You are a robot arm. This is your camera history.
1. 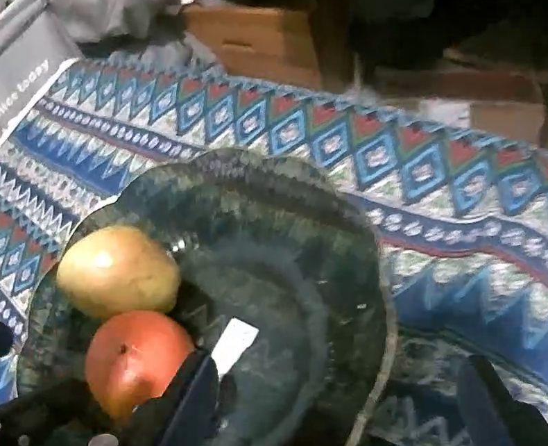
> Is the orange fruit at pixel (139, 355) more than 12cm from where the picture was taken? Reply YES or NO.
YES
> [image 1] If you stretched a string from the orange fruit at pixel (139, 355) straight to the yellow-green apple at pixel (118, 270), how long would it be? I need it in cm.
~6cm
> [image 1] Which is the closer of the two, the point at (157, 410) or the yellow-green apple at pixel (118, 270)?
The point at (157, 410)
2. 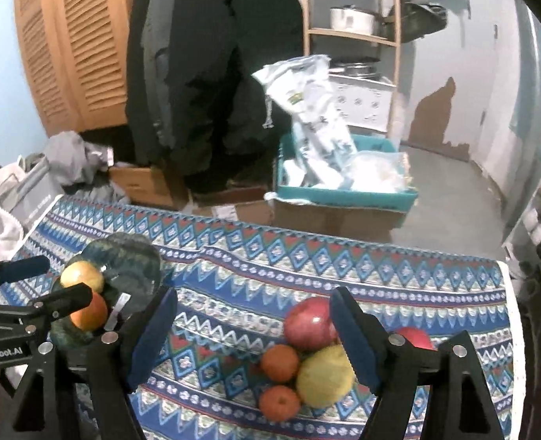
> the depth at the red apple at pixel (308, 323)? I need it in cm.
~25cm
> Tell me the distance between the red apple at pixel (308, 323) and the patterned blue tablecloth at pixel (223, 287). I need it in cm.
~14cm
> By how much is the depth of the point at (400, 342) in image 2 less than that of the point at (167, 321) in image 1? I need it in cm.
16cm
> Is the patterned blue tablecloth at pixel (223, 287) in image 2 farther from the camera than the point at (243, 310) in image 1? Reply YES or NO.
YES
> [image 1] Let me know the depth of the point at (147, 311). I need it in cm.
~24cm
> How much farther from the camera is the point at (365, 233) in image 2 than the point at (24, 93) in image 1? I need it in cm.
11cm
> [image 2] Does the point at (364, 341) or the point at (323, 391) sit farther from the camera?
The point at (323, 391)
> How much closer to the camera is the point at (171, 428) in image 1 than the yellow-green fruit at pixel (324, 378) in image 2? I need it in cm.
13cm
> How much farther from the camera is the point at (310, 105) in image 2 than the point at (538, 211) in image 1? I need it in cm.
35cm
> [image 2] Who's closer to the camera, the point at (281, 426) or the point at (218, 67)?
The point at (281, 426)
